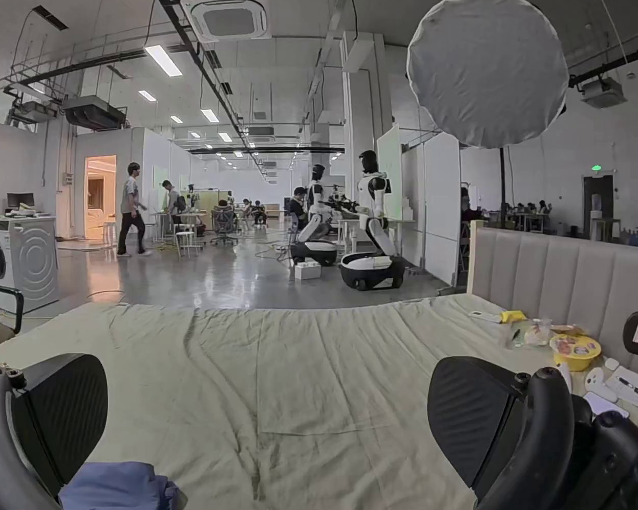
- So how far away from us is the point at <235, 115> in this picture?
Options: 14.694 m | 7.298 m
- 7.298 m
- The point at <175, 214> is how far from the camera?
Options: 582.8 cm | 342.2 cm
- 582.8 cm
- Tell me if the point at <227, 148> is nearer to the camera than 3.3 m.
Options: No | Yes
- No
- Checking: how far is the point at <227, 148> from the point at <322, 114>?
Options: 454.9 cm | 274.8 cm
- 274.8 cm
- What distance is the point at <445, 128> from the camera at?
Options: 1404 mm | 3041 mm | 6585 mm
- 1404 mm
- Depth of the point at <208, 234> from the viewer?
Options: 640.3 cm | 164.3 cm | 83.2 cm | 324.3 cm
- 640.3 cm
